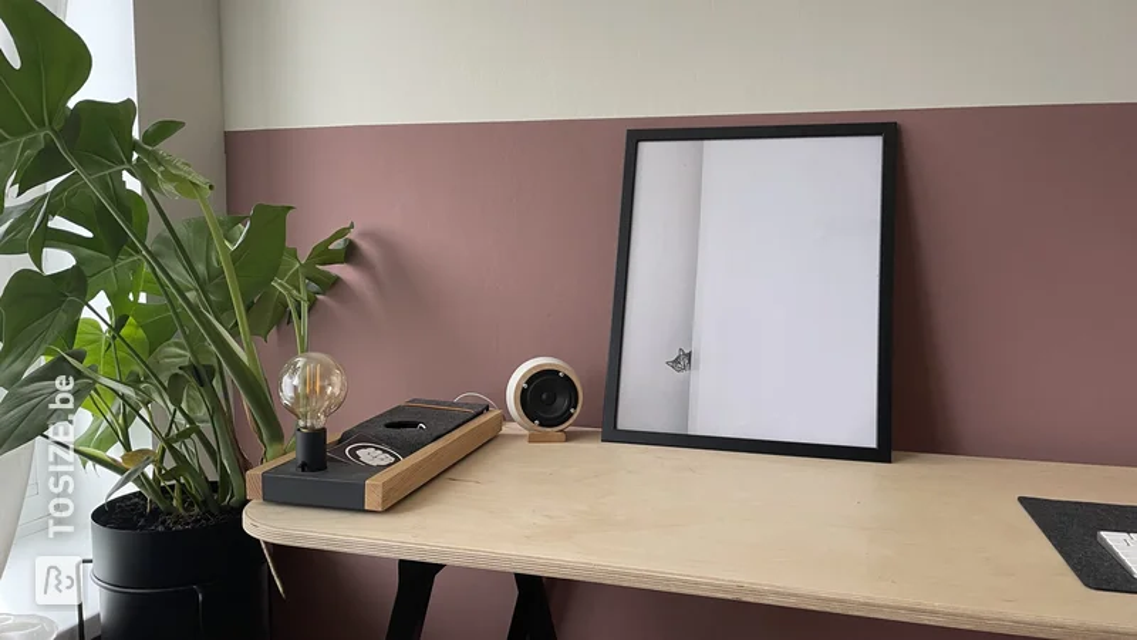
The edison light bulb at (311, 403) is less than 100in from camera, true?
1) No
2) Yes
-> 2
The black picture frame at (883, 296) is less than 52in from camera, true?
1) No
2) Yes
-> 1
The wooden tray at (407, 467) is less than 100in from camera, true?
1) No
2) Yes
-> 2
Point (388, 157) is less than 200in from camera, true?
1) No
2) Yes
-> 2
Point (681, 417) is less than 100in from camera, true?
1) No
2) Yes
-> 2
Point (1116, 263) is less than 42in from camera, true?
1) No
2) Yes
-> 1
